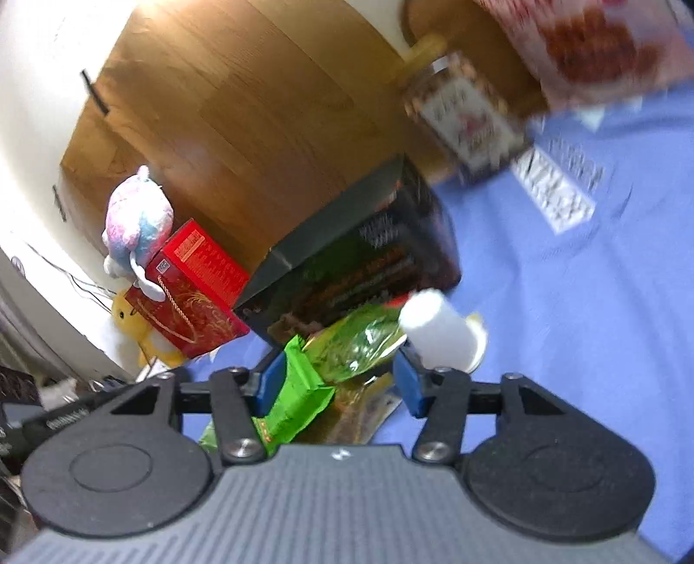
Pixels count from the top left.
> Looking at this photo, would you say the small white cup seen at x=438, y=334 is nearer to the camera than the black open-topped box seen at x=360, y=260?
Yes.
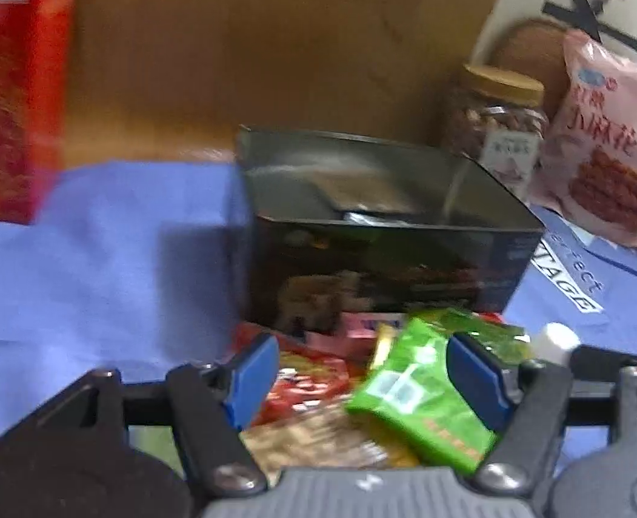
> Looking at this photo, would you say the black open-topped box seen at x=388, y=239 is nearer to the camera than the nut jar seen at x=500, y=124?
Yes.
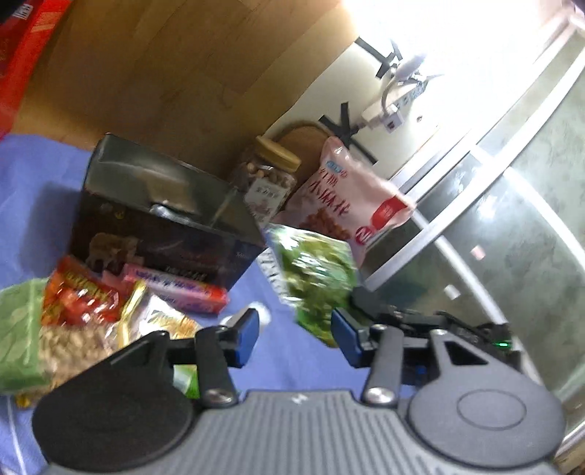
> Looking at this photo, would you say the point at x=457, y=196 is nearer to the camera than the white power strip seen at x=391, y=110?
No.
